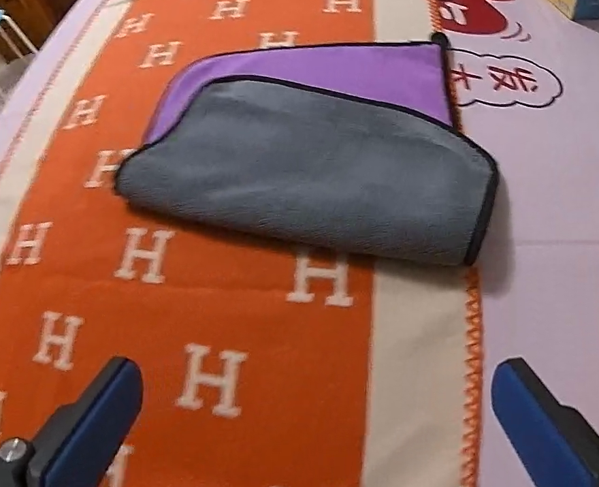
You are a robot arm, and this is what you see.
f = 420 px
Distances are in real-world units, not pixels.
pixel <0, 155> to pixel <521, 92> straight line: 62.0 centimeters
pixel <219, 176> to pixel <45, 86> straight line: 38.2 centimeters
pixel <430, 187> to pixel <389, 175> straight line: 3.3 centimeters
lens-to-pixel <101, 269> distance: 32.8 centimeters
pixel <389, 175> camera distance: 29.8 centimeters
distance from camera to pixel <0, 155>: 43.8 centimeters
